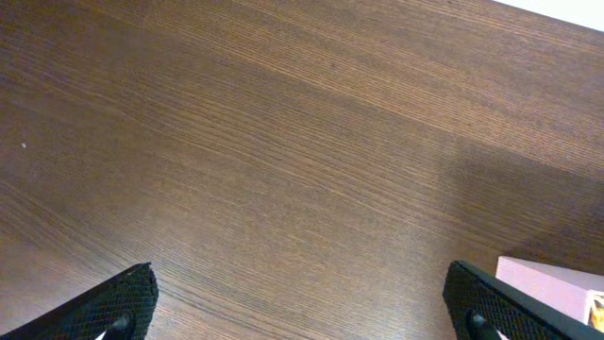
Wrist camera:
Depth of the spot at (104, 124) from the viewer?
13.6 inches

The spot at (104, 124) is how far from the spot at (518, 205)?
17.9 inches

In terms of distance to the camera, which is greater: the spot at (518, 205) or the spot at (537, 314)?
the spot at (518, 205)

Is the spot at (37, 224) less than 7 inches from the camera?
no

Depth to the spot at (324, 74), please.
13.1 inches

Please give distance of the spot at (448, 176) from the spot at (537, 314).
10.8 inches

what is distance of the spot at (446, 208) to the camera
12.4 inches

